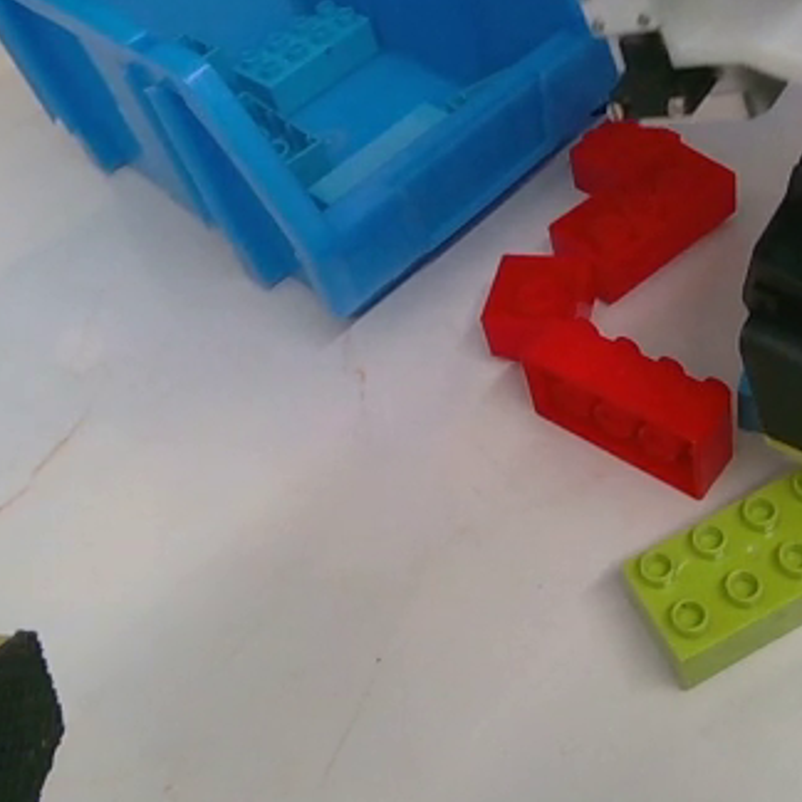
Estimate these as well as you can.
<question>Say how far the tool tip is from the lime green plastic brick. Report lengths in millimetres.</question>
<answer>Around 171 mm.</answer>
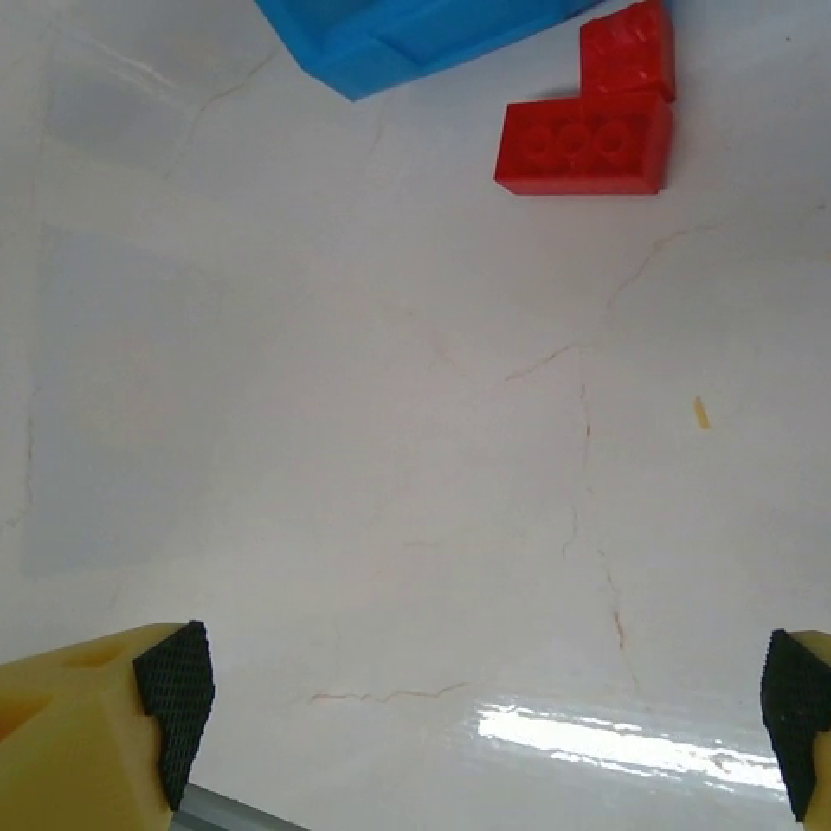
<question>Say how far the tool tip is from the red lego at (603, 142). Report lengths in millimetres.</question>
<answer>Around 212 mm.</answer>
